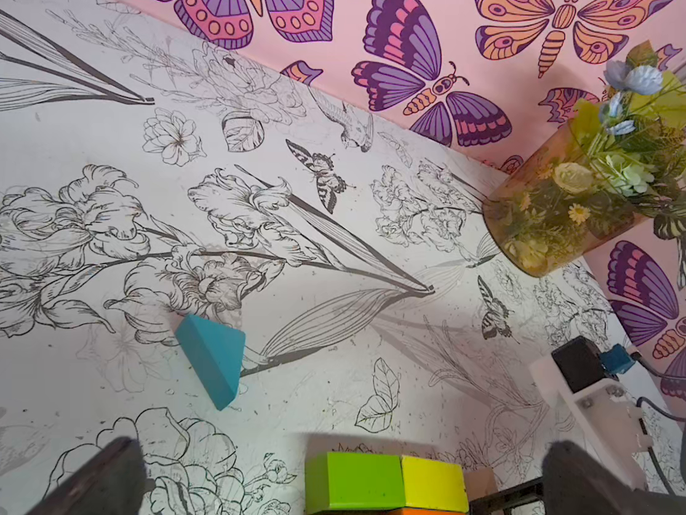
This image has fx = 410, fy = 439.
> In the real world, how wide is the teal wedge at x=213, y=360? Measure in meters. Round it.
around 0.04 meters
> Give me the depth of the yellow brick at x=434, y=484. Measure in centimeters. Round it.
around 30 centimeters
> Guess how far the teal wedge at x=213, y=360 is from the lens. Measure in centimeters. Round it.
around 26 centimeters
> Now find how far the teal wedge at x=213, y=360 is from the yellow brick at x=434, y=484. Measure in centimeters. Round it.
around 18 centimeters
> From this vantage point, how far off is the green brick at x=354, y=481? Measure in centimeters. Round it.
around 27 centimeters
